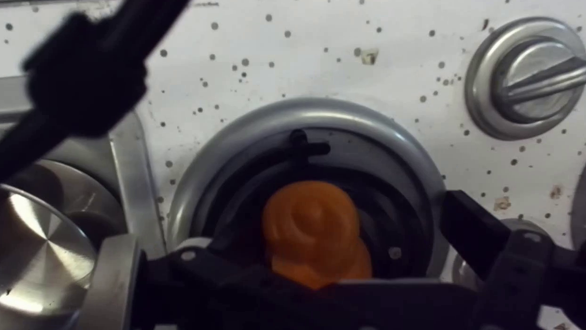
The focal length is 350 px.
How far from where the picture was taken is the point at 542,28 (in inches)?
5.47

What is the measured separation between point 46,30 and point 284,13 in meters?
0.091

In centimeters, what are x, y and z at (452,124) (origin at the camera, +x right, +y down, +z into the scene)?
(6.9, -1.8, 15.1)

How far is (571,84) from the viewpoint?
13.8 centimetres

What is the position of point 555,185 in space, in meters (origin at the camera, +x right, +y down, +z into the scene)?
(0.122, 0.010, 0.162)

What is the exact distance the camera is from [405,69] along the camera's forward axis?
14.4cm

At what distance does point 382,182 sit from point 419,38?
6.0cm

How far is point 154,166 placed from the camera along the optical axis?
149 millimetres

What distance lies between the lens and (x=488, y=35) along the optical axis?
14.1 cm

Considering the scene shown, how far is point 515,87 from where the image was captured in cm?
13.9

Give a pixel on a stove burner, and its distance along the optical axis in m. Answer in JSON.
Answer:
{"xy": [309, 112], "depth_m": 0.136}

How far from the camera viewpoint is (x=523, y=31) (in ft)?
0.455

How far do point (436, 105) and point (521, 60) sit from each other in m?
0.035

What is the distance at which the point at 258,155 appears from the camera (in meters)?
0.139

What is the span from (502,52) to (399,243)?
0.089 meters

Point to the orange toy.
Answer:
(311,225)
